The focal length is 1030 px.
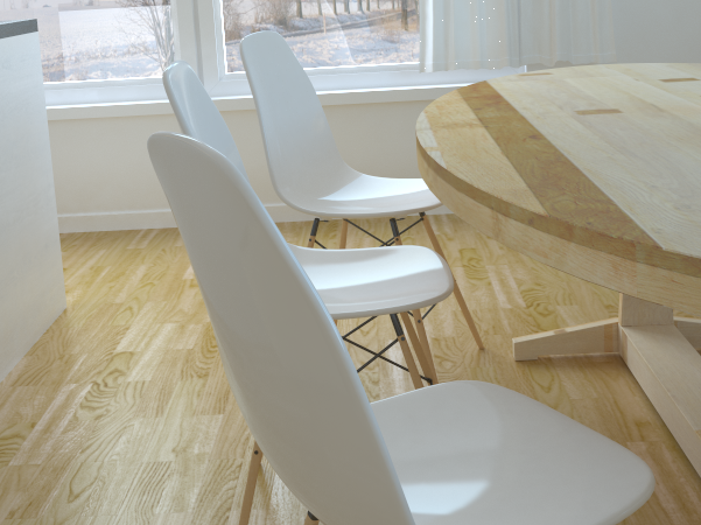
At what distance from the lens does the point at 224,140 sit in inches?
80.5

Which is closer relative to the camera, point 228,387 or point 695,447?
point 695,447

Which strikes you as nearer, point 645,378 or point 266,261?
point 266,261

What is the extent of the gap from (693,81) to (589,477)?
1.58m

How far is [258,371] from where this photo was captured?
1.05 metres

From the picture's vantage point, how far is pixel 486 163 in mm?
1666

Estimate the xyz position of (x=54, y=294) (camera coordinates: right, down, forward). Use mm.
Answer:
(-943, 100, 3312)

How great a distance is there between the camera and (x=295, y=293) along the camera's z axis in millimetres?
926

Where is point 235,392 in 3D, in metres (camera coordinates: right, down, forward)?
(-0.14, 0.15, 1.24)

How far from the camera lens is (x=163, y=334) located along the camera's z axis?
3140 millimetres

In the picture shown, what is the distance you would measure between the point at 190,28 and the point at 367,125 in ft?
2.79

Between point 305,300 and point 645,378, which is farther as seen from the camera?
point 645,378

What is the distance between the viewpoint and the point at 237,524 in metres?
2.08

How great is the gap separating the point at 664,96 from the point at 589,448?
1252mm

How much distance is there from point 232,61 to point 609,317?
2.04 m

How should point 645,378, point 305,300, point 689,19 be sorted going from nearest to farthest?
point 305,300 < point 645,378 < point 689,19

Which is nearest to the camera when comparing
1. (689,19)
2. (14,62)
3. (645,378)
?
(645,378)

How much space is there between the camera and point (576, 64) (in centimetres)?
420

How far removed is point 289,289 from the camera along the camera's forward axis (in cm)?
93

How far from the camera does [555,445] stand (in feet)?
4.27

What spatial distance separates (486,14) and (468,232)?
0.87 metres

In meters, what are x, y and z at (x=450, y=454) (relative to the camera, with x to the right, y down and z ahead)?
(0.12, 0.24, 1.32)

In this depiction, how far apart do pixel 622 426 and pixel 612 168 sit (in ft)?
3.23
